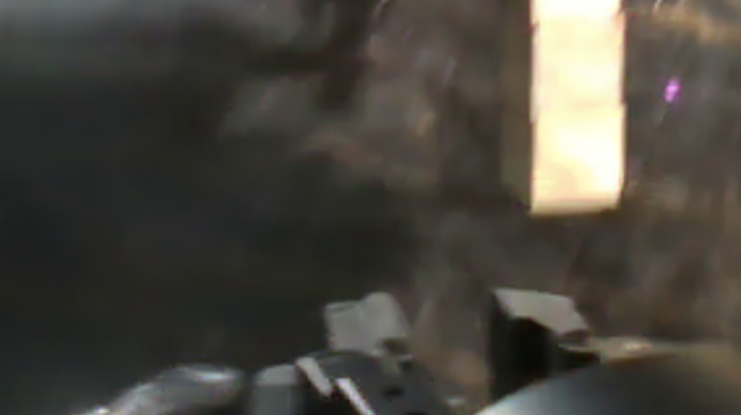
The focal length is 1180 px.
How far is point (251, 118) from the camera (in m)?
0.393
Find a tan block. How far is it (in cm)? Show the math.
Position in the image: (564, 53)
Edges: (505, 69), (623, 64)
Apparent size = sqrt((623 - 505)**2 + (69 - 64)**2) = 118 px
Physical size ~ 3.7 cm
Depth = focal length * physical size / apparent size = 1180 * 3.7 / 118 = 37.0 cm
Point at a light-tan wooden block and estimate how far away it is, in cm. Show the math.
Position in the image: (564, 144)
Edges: (501, 164), (624, 158)
Apparent size = sqrt((624 - 501)**2 + (164 - 158)**2) = 123 px
Physical size ~ 4.0 cm
Depth = focal length * physical size / apparent size = 1180 * 4.0 / 123 = 38.4 cm
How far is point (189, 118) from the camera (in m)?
0.390
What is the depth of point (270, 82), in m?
0.392
